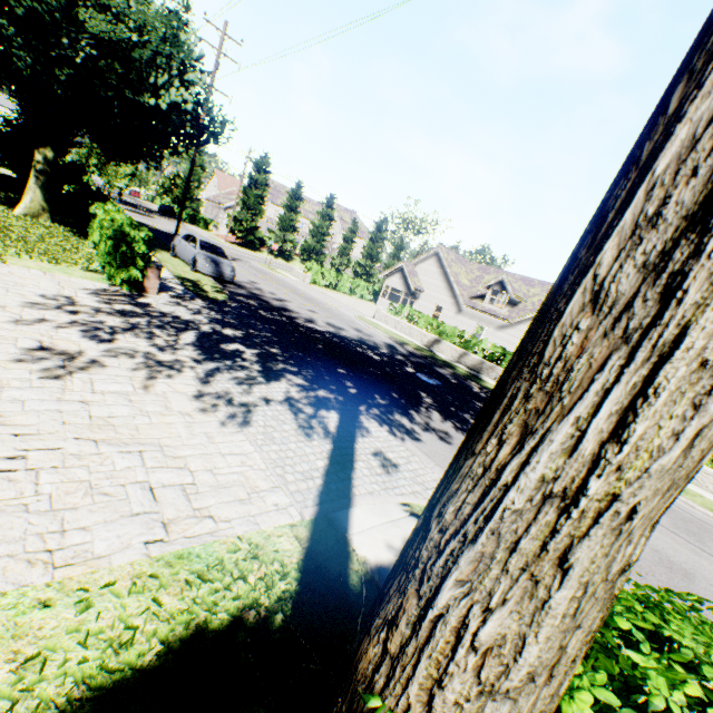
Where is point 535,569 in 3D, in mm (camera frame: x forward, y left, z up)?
(838, -420, -501)

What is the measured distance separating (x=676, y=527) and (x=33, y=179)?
84.0 feet

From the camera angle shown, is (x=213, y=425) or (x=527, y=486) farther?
(x=213, y=425)

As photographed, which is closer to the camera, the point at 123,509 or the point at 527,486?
the point at 527,486

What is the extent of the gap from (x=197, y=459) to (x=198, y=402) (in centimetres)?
161

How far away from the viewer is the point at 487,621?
2.89 ft

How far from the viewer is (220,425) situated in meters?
5.66

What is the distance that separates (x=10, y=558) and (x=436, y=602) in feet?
11.7

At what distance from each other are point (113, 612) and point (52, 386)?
3.72 metres

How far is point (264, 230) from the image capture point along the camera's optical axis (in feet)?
217

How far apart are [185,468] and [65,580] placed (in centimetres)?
171

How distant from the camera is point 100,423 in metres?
4.67

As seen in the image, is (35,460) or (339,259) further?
(339,259)

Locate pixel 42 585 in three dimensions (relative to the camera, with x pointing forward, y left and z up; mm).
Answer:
(2709, 2383, -1740)

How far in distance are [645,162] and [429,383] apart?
12902mm

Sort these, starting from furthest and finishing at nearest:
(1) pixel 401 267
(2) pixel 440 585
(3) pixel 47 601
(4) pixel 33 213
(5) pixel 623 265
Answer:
(1) pixel 401 267, (4) pixel 33 213, (3) pixel 47 601, (2) pixel 440 585, (5) pixel 623 265

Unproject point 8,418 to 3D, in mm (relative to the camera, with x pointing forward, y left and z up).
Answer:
(4176, 4078, -724)

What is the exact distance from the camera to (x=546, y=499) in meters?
0.80

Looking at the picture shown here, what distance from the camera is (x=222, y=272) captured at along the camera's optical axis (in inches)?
676

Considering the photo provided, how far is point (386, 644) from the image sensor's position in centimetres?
108

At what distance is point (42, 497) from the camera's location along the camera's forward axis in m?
3.39

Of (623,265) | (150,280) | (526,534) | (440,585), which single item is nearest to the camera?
(623,265)

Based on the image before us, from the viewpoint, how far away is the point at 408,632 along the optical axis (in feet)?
3.38
